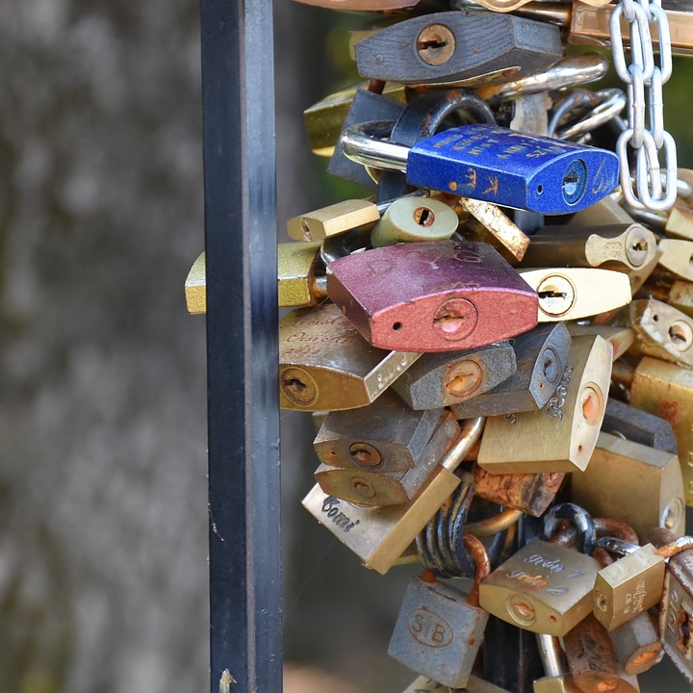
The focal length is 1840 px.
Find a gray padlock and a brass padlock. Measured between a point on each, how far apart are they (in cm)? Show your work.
Gray padlock: pixel (442, 626), depth ≈ 41.6 cm
Brass padlock: pixel (392, 520), depth ≈ 40.6 cm
Offset across the image ≈ 2.7 cm
Depth offset = 41.6 - 40.6 = 1.0 cm
Straight-line distance = √(offset across the image² + depth offset²) = √(2.7² + 1.0²) = 2.9 cm
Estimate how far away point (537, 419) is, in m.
0.398
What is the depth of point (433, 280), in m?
0.370
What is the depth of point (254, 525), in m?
0.386
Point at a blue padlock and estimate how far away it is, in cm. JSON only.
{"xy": [491, 165], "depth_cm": 37.8}
